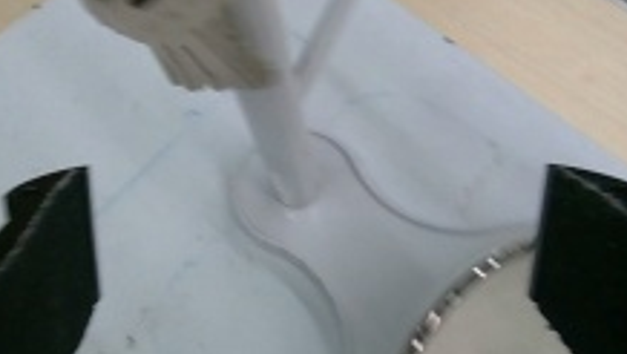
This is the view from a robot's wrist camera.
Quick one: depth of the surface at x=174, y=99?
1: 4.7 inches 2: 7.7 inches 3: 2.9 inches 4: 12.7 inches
4
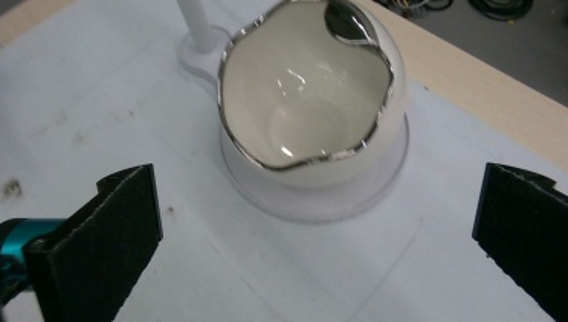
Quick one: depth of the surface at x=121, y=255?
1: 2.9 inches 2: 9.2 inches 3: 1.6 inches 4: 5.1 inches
1
